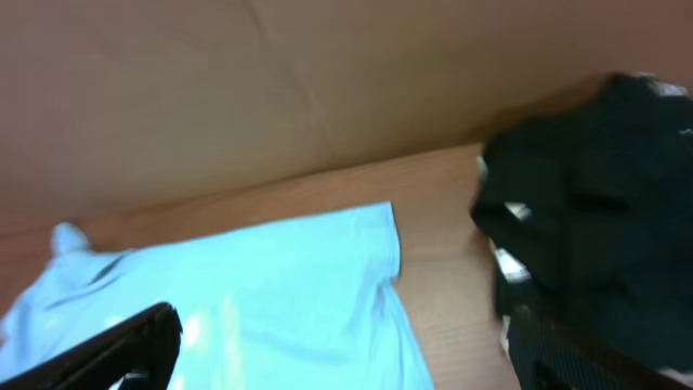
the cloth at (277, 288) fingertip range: 43.3 centimeters.
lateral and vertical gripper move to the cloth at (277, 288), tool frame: Left: 9.7 centimeters / down: 26.3 centimeters.
